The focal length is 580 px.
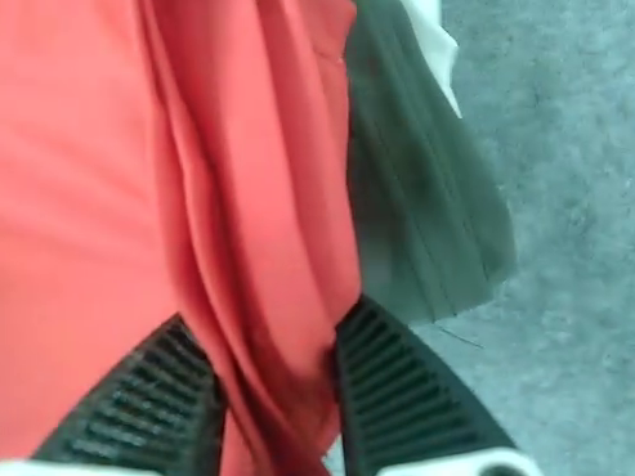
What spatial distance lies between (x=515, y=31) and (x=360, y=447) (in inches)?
7.57

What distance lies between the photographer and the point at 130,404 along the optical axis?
93 mm

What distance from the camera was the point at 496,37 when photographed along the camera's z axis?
227 mm

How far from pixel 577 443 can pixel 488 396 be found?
39mm

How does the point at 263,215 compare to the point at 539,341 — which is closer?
the point at 263,215

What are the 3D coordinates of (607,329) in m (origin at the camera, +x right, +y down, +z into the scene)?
(0.115, 0.036, 0.234)

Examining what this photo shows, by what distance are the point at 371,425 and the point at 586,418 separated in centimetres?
18.2

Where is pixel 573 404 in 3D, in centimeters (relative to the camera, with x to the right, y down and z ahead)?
(10.2, 6.7, 23.7)

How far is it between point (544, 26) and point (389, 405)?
0.188 metres

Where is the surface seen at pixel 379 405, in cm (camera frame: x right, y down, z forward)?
(1.0, 2.7, 9.5)

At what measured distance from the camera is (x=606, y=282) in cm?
23.2

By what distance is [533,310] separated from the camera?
0.236m

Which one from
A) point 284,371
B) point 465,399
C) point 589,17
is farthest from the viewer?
point 589,17

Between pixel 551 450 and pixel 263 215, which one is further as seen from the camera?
pixel 551 450

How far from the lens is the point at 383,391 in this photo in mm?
97

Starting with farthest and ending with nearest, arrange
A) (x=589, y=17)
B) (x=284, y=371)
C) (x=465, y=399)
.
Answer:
(x=589, y=17) → (x=284, y=371) → (x=465, y=399)

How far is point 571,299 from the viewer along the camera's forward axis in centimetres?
23.4

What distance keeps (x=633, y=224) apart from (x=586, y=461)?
96 mm

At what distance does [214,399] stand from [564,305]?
0.177m

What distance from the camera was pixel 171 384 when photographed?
3.89 inches

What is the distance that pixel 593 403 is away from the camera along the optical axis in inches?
9.32

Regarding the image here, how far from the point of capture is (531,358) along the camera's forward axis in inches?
9.33
